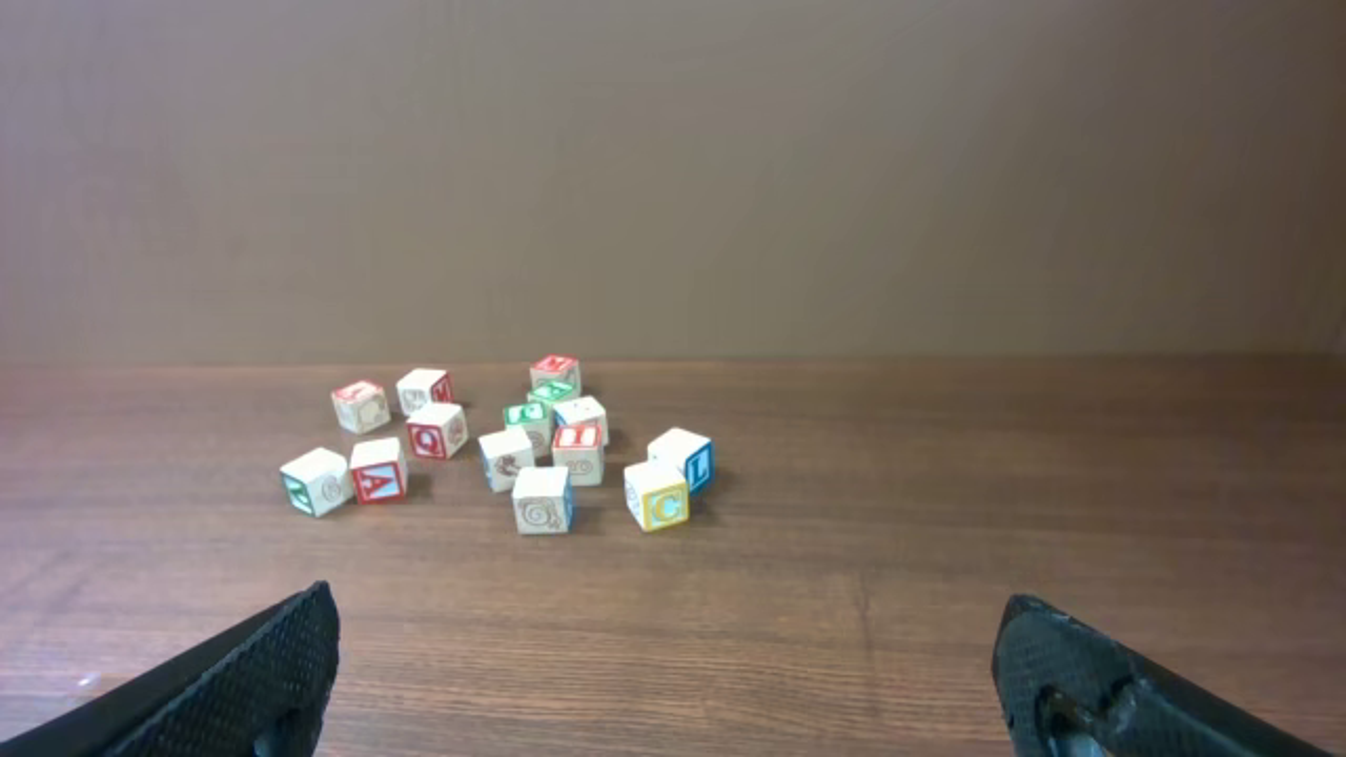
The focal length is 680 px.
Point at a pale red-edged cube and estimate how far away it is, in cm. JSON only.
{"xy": [436, 423], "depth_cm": 48.7}
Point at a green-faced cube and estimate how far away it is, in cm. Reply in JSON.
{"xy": [526, 417], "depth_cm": 48.5}
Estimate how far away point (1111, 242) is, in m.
0.565
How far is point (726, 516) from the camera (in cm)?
41.8
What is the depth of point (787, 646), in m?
0.326
